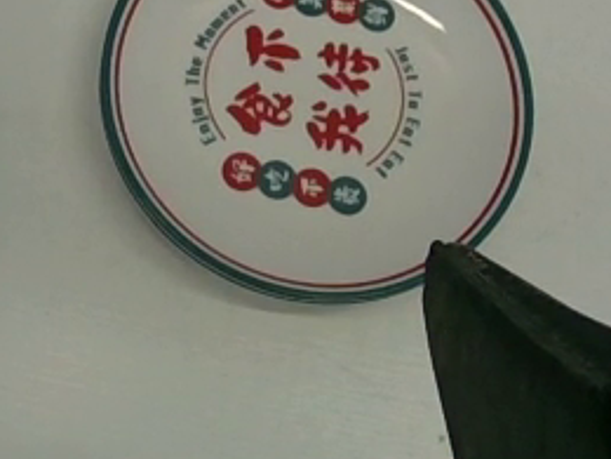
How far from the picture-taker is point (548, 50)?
473 millimetres

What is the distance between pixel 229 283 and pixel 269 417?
6.0 cm

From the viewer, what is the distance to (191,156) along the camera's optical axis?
16.17 inches

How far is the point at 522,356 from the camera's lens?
4.29 inches

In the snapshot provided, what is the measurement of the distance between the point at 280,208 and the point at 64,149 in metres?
0.102

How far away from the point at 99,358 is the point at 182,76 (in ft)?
0.435

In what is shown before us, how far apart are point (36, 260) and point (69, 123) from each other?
0.215 ft

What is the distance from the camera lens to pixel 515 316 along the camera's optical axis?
0.368 feet

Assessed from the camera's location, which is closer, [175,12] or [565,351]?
[565,351]

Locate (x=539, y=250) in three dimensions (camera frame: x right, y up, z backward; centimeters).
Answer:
(10.8, -0.9, -44.4)

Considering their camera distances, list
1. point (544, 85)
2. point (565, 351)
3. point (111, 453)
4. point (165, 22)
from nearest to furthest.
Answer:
point (565, 351) < point (111, 453) < point (165, 22) < point (544, 85)

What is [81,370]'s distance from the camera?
38.9 centimetres

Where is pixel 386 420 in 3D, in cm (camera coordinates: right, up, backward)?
(3.4, -8.2, -41.0)

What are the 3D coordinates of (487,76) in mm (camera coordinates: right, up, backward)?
(85, 73, -440)

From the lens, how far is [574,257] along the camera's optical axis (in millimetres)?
446

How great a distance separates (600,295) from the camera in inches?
17.48

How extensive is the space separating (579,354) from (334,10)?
1.191ft

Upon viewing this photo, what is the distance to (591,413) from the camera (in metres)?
0.091

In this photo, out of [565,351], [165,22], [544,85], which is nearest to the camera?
[565,351]

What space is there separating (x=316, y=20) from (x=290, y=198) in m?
0.091

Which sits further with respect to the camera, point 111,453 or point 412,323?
point 412,323

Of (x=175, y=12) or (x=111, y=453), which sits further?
(x=175, y=12)

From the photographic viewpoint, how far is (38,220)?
40.1cm
